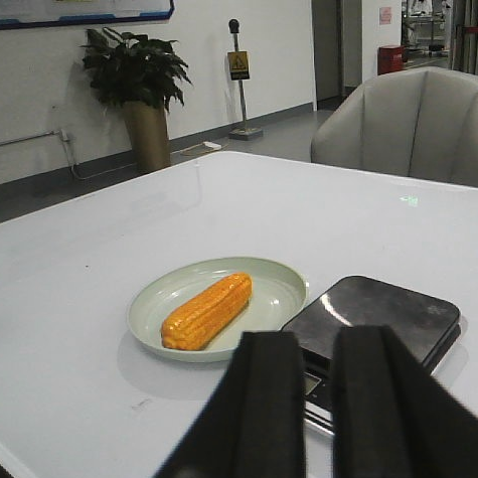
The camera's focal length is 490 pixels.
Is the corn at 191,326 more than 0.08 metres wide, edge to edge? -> nope
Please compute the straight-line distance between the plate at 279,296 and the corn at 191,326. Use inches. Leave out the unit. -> 5.1
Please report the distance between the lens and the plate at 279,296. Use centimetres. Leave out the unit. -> 58.6
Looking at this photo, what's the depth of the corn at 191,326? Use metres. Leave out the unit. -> 0.484
